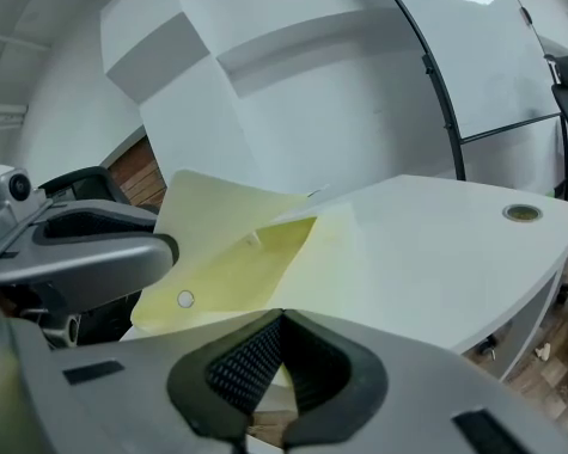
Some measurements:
**Question:** Does the surface at <439, 332> appear closer to the camera than the surface at <237, 149> in this picture? Reply YES or NO.
**Answer:** YES

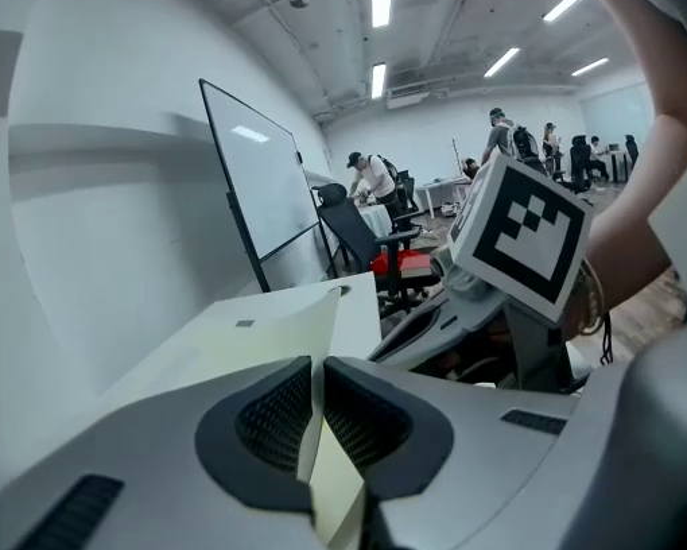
**Question:** Does the surface at <154, 235> appear closer to the camera than the surface at <190, 157> in this picture? Reply YES or NO.
**Answer:** YES

